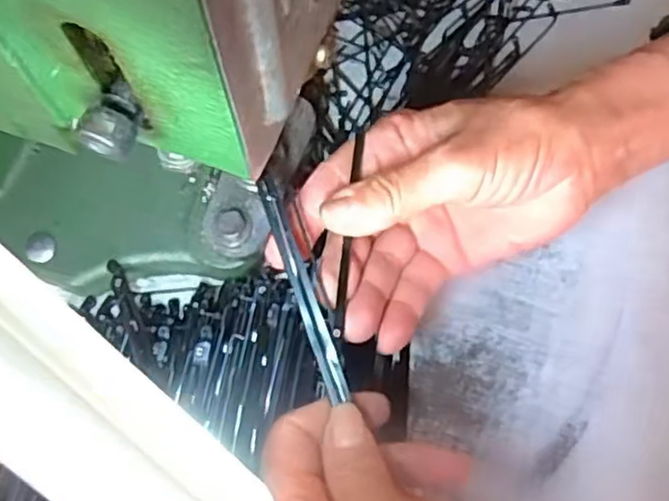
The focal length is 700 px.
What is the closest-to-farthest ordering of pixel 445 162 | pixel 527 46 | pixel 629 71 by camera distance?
pixel 445 162 → pixel 629 71 → pixel 527 46

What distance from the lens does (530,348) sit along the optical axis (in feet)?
1.06

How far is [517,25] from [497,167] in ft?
0.47

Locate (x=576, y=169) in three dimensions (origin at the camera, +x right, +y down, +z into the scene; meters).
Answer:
(0.095, -0.032, 0.276)

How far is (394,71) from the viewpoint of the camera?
36.3 centimetres

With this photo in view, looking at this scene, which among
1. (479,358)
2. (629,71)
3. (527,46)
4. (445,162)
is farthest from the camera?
(527,46)

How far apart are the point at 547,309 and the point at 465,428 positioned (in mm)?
68

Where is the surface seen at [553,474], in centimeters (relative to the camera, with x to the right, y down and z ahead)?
(9.6, 9.8, 30.7)

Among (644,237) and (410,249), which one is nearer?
(410,249)

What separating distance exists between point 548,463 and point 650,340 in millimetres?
75

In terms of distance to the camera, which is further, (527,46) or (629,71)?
(527,46)

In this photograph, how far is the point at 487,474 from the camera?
0.31 meters

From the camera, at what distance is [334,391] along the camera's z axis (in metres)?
0.26

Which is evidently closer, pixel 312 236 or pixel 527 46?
pixel 312 236

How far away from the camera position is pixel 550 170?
0.889 ft

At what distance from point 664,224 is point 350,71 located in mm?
172

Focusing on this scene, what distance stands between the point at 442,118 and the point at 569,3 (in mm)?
146

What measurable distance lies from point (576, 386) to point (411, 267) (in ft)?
0.32

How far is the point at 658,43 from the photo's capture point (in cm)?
29.8

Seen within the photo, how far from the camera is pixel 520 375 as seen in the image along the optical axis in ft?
1.05

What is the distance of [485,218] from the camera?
29.3cm

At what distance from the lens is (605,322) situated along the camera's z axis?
327 millimetres

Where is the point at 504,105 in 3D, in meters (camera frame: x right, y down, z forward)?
(0.065, -0.055, 0.268)
